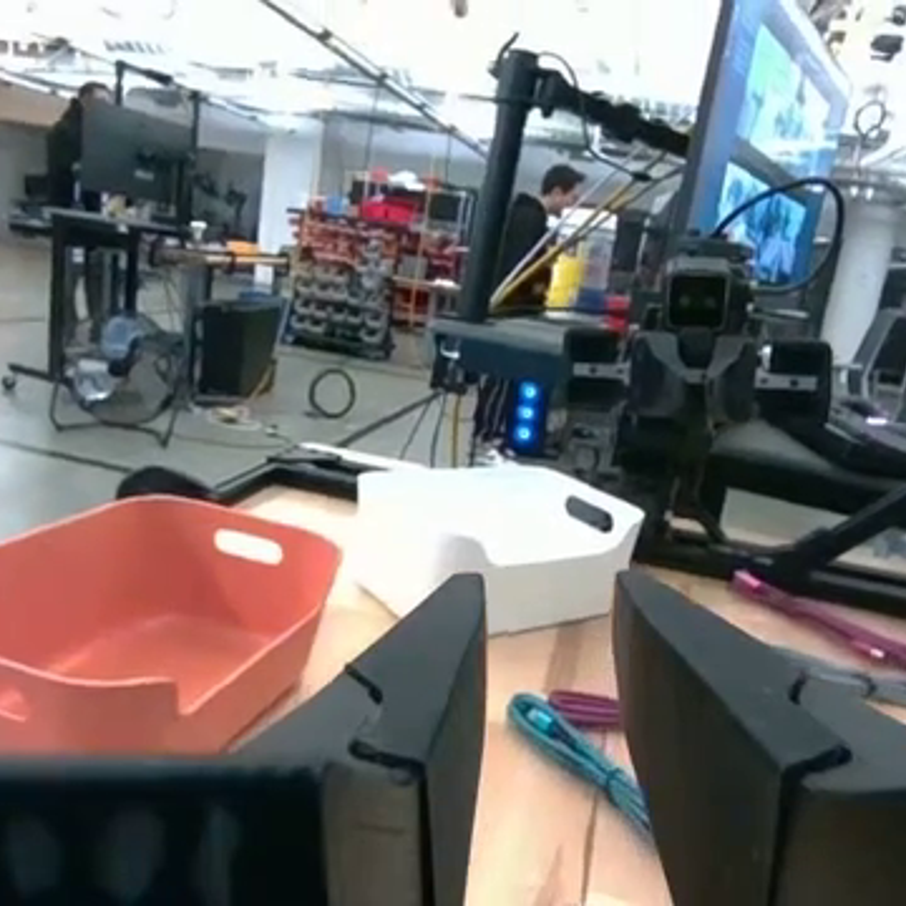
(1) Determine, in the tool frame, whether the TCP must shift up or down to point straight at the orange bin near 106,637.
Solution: down
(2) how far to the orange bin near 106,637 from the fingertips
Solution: 39.2 centimeters
